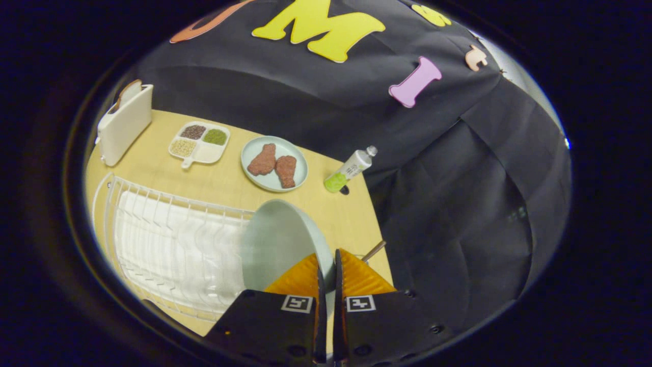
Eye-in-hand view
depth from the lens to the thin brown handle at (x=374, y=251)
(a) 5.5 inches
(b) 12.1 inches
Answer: b
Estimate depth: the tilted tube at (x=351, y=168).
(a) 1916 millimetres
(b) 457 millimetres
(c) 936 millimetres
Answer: b
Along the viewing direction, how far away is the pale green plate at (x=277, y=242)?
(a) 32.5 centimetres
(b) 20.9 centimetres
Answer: b
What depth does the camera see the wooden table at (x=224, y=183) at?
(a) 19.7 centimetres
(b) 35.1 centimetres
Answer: b
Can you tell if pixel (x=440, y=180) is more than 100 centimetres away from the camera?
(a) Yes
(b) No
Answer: b
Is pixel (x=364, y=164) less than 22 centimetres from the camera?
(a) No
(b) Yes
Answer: a
